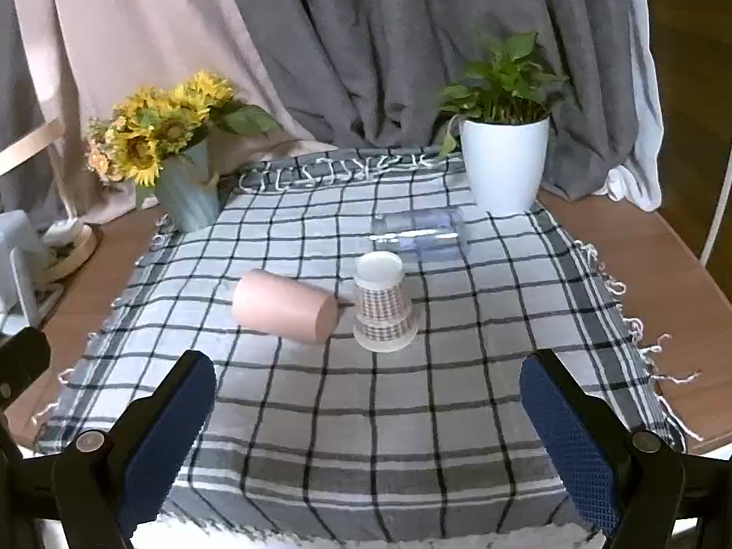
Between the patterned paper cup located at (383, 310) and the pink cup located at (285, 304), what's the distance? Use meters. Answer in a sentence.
A string stretched from the patterned paper cup located at (383, 310) to the pink cup located at (285, 304) would measure 0.110 meters.
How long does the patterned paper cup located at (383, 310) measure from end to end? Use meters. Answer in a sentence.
The overall length of the patterned paper cup located at (383, 310) works out to 0.110 meters.
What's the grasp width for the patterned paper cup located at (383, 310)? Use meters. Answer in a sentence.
The patterned paper cup located at (383, 310) is approximately 0.059 meters in width.
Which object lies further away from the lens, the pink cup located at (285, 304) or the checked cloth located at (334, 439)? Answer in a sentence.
Between the pink cup located at (285, 304) and the checked cloth located at (334, 439), the more distant from the lens is the pink cup.
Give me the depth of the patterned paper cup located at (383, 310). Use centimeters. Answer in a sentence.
From the lens, the patterned paper cup located at (383, 310) is about 41.4 centimeters away.
